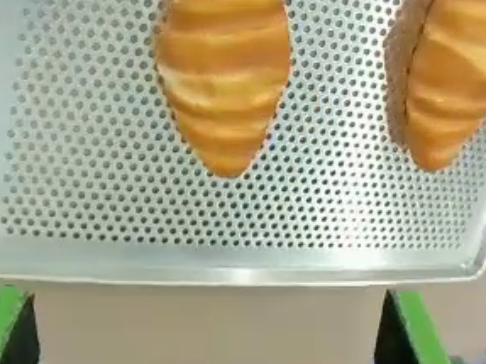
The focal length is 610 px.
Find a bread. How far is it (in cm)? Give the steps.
Location: (224, 34)
Opposite edges: (162, 17), (288, 66)
Apparent size = sqrt((288 - 162)^2 + (66 - 17)^2) = 135 px
Actual size: about 7.1 cm
Distance = focal length * actual size / apparent size = 610 * 7.1 / 135 = 32.1 cm
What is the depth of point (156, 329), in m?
0.415
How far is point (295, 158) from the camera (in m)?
0.389
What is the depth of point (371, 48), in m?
0.376
